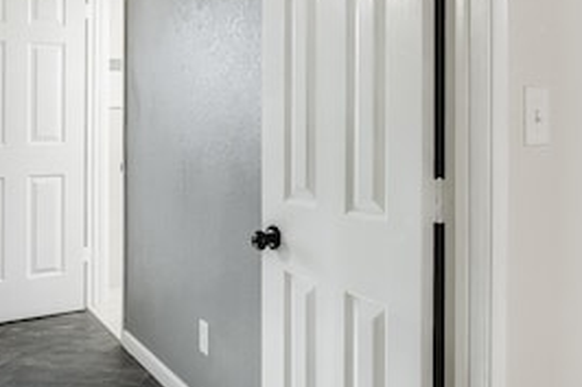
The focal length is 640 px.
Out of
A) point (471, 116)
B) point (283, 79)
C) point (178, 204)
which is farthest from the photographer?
point (178, 204)

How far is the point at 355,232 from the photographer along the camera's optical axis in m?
1.50

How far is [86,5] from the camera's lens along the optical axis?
4126 millimetres

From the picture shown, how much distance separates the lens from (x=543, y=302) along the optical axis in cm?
141

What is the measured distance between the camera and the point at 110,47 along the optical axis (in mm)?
4221

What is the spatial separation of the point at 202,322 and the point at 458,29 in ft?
6.12

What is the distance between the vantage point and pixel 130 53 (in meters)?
3.43

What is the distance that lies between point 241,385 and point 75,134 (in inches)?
91.8

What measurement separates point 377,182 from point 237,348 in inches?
50.5

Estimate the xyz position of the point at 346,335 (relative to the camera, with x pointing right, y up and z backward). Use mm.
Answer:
(143, -328, -1579)

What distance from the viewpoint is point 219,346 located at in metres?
2.65

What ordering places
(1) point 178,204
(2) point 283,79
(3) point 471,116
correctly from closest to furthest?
1. (3) point 471,116
2. (2) point 283,79
3. (1) point 178,204

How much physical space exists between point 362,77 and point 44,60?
3175 millimetres

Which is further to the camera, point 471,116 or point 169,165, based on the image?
point 169,165

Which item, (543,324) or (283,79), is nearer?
(543,324)

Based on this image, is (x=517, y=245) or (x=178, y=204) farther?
(x=178, y=204)

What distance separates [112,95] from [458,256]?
11.8 feet

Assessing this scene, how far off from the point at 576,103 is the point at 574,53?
0.12 metres

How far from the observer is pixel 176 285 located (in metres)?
3.03

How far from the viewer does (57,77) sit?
4.17 meters

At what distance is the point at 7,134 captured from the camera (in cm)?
409

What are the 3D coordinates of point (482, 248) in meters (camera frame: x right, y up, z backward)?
(0.39, -0.11, -1.29)

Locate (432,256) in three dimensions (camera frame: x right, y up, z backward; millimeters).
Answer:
(303, -131, -1359)
